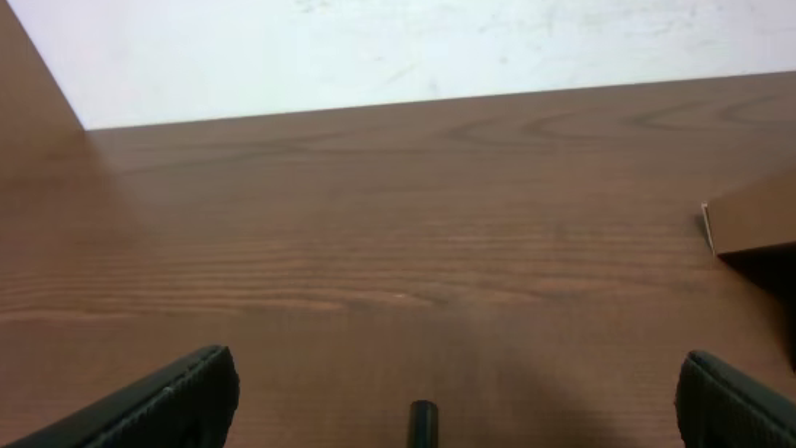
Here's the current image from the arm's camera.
Tell me whether the jaws would still fall short of the box near (792,211) once pushed 7 centimeters along their axis. True or false? -> True.
For alignment with the box near (792,211), would you move the gripper left or right? -> Right.
